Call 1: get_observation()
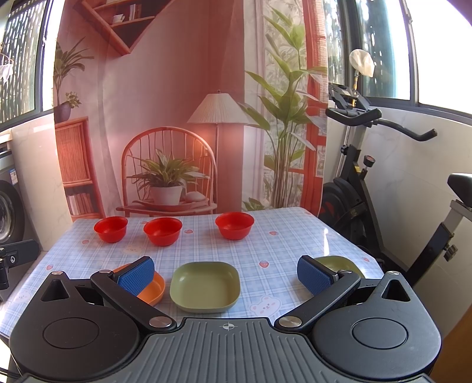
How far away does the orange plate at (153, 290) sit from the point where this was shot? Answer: 0.461 m
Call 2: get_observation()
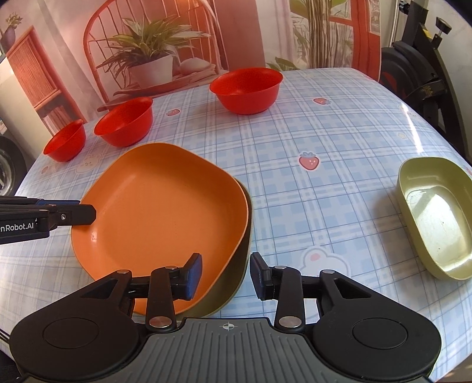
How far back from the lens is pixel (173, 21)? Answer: 0.436 m
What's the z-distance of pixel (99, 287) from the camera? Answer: 0.072 m
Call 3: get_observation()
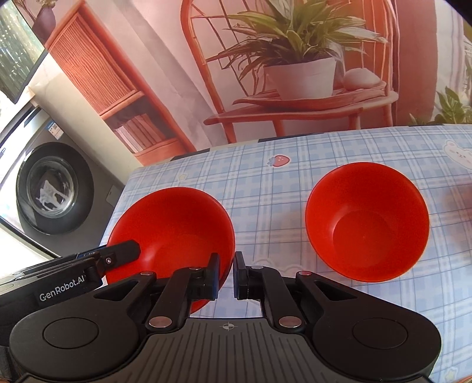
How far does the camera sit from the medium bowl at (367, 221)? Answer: 0.199 m
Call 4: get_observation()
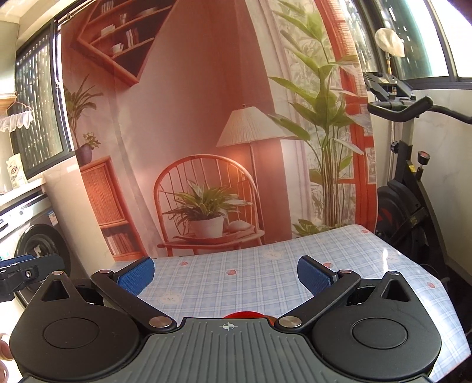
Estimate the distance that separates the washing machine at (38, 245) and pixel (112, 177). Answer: 0.982 m
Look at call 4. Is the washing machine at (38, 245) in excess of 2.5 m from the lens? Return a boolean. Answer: false
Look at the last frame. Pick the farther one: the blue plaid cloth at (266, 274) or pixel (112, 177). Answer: pixel (112, 177)
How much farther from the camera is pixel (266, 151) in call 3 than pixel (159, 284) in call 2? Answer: 0.254 m
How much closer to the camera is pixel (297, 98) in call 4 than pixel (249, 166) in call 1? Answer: 0.265 m
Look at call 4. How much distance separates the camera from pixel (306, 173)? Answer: 0.799 m
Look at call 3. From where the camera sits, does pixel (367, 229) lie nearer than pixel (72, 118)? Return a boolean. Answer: true
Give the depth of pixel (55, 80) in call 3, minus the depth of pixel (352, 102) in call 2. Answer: 0.407 m
